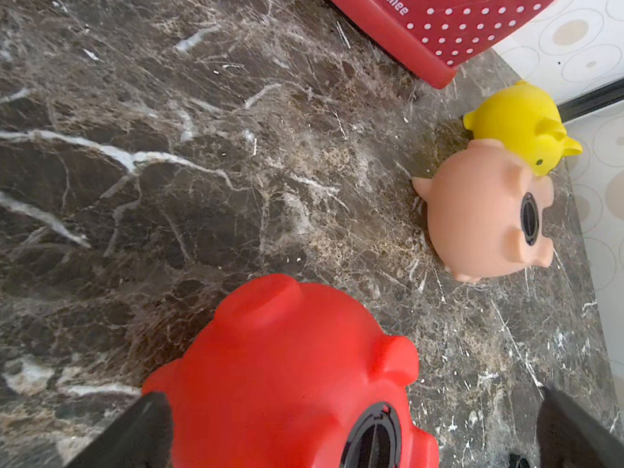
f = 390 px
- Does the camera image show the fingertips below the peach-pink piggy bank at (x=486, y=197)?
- Yep
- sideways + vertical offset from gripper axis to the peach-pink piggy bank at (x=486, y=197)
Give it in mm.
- 112 millimetres to the right, then 59 millimetres down
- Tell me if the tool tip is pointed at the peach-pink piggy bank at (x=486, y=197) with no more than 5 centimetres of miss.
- Nope
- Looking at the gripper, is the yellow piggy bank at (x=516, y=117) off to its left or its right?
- Right
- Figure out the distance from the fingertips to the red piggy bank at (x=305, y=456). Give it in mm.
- 43 millimetres
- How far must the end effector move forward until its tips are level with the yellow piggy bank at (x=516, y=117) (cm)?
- 38.1 centimetres
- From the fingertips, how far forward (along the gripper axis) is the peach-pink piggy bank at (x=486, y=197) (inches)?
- 8.9 inches
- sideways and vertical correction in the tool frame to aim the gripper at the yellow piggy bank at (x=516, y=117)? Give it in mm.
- 194 millimetres to the right, then 41 millimetres down
